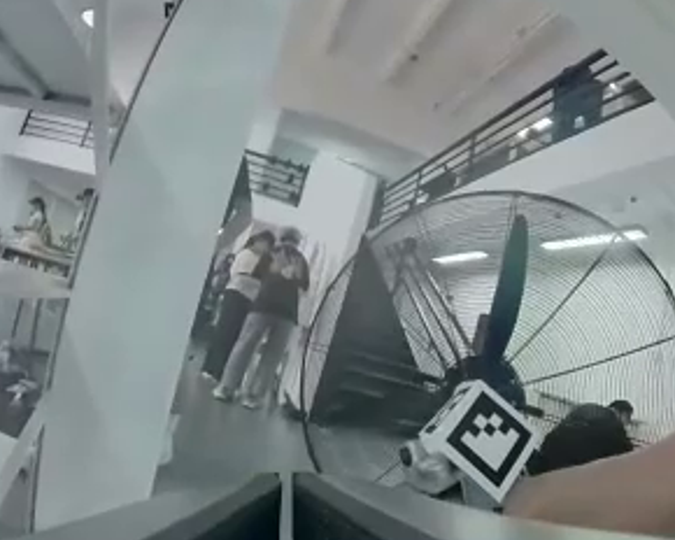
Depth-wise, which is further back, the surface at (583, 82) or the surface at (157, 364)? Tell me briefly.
Probably the surface at (583, 82).

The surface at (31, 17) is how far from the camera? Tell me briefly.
Depth: 373 mm.

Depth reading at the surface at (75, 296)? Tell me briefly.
That's 532 mm.

